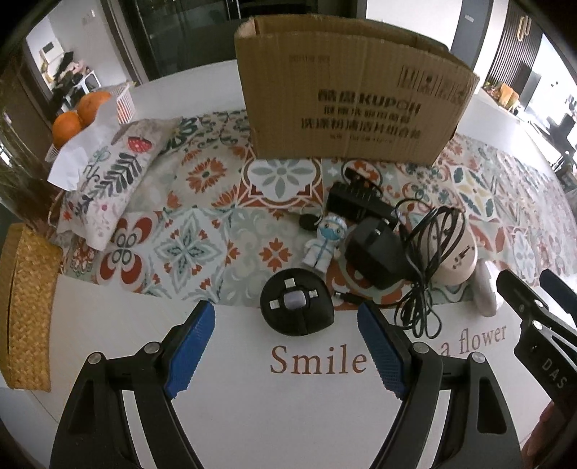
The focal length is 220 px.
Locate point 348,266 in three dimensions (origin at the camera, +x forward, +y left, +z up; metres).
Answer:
(0.194, -0.057, -0.019)

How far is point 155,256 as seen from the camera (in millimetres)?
208

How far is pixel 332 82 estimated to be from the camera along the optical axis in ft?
0.491

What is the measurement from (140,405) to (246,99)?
0.729 ft

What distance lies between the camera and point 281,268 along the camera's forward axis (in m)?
0.197

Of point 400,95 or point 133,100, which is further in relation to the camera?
point 133,100

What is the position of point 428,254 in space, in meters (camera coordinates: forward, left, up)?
(0.139, -0.105, -0.007)

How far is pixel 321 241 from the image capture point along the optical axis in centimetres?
18.5

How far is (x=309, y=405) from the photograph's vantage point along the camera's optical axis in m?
0.149

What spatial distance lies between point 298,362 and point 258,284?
0.250 ft

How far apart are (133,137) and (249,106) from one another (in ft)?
0.570

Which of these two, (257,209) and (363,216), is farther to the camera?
(257,209)

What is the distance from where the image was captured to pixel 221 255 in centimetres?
20.5

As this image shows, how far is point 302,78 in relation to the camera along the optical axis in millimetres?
148

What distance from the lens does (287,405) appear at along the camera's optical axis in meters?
0.150

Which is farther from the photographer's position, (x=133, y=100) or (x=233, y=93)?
(x=133, y=100)

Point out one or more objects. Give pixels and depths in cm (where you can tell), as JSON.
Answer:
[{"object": "leaf-patterned pouch", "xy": [115, 177], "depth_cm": 20.3}, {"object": "woven straw box", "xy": [25, 307]}, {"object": "coiled cable", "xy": [429, 253]}, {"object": "small white-suited figurine", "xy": [325, 244], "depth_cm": 18.4}, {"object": "open cardboard box", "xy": [353, 101], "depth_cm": 16.6}]

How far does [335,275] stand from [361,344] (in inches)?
2.60
